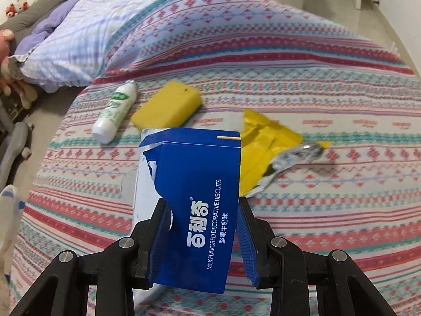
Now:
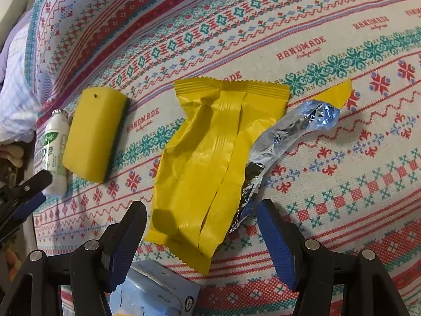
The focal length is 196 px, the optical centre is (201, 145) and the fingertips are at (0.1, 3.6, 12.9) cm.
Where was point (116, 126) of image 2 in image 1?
[188, 116]
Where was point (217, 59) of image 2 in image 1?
[268, 108]
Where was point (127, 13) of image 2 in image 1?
[220, 47]
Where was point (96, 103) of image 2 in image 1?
[184, 95]
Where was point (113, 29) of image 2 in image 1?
[204, 52]
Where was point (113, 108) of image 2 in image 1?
[192, 103]
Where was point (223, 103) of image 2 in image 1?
[265, 132]
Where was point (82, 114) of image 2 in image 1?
[167, 96]
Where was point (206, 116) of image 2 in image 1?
[254, 134]
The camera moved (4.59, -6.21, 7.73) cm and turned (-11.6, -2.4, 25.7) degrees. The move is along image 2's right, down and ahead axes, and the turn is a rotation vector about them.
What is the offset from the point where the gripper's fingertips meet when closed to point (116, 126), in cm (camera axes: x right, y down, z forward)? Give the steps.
Match in image 1: (188, 116)
Lens distortion: too large to triangulate
Depth by eye ≈ 16.6 cm
Right of the camera ≈ -7.7 cm
Down from the camera ≈ -1.7 cm
From the fingertips = (right, down, depth) − fingertips = (-7.7, -1.7, 16.6) − (0.1, 3.6, 12.9) = (-7.8, -5.3, 3.7) cm
If I closed now, would that point be between the fingertips? no
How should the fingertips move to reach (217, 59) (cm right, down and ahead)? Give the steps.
Match in image 1: (268, 108)
Lens distortion: too large to triangulate
Depth by eye ≈ 14.7 cm
Right of the camera ≈ 1.3 cm
Down from the camera ≈ -6.9 cm
From the fingertips = (right, down, depth) − fingertips = (1.3, -6.9, 14.7) − (0.1, 3.6, 12.9) = (1.2, -10.5, 1.8) cm
If I closed now, would that point be between the fingertips? no
